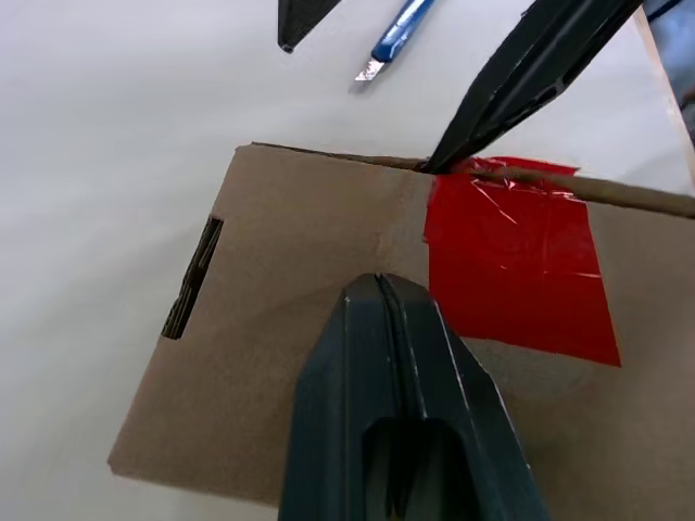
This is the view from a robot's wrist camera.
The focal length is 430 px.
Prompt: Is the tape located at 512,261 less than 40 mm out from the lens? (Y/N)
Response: N

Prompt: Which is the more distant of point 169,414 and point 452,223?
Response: It would be point 452,223.

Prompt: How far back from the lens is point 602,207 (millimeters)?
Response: 111 mm or so.

